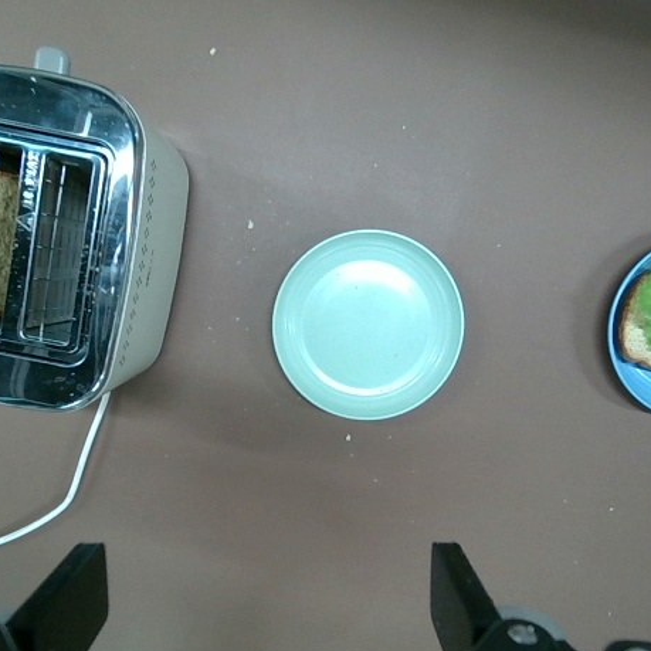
Operator: Quick check: the blue plate seen at column 368, row 312 wider than 28 centimetres? (yes/no)
Robot: No
Operator: From where this photo was taken, how far away is the toaster?
Robot: The camera is 41 centimetres from the toaster.
Operator: How far is the toaster seen at column 78, row 329 from the blue plate seen at column 368, row 312?
Robot: Roughly 29 centimetres in a straight line.
Operator: Quick one: depth of the blue plate seen at column 368, row 312?
Robot: 58 centimetres.
